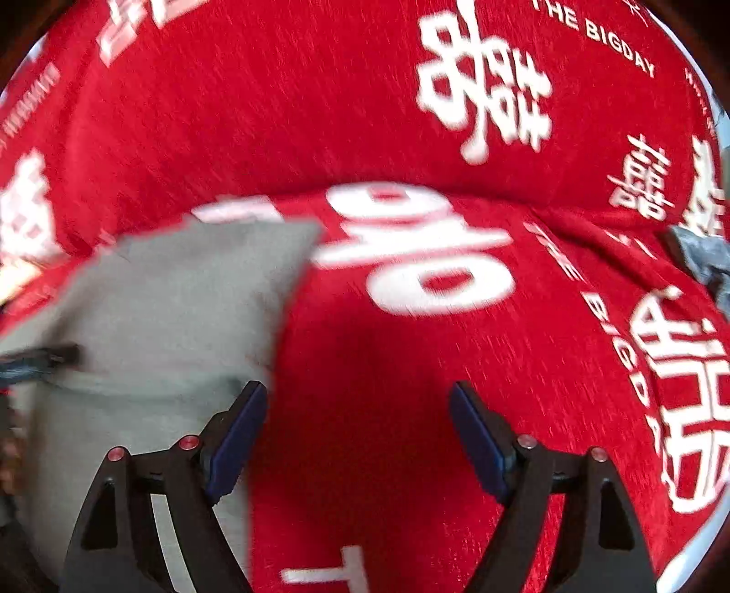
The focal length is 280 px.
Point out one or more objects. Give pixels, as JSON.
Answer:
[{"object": "grey-blue garment", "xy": [702, 260]}]

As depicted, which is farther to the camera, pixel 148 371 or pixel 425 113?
pixel 425 113

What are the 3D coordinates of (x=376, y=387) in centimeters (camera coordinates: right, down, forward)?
(1.0, 4.2, 15.1)

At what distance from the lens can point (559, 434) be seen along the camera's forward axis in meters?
0.12

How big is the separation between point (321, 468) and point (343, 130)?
11.00 inches

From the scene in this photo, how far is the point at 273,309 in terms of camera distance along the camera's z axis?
17.5cm

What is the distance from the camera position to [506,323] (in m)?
0.18

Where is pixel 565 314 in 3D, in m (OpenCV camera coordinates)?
(0.169, 0.003, 0.185)

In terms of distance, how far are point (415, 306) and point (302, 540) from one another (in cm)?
15.8

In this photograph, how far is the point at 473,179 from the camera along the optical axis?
282mm

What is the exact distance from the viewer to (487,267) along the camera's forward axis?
21.6 centimetres

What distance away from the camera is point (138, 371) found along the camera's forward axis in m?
0.14

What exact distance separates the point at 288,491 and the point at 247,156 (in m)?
0.30

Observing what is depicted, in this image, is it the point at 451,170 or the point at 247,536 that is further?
the point at 451,170

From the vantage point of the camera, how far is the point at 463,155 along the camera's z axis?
0.838 feet

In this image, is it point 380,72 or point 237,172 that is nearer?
point 380,72

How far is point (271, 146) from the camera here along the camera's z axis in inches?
9.60

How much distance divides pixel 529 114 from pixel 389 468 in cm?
36.1
